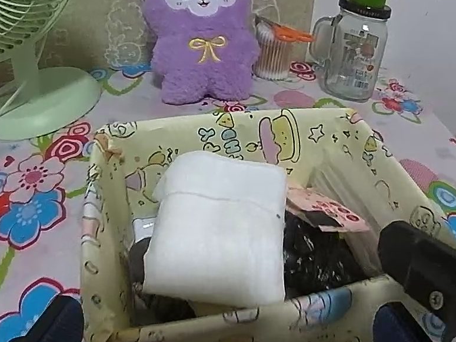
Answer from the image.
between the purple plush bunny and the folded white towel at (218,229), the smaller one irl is the folded white towel.
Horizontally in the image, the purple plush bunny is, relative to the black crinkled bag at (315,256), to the left.
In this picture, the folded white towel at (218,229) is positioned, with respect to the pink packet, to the left.
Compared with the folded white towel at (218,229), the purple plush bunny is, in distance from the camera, farther.
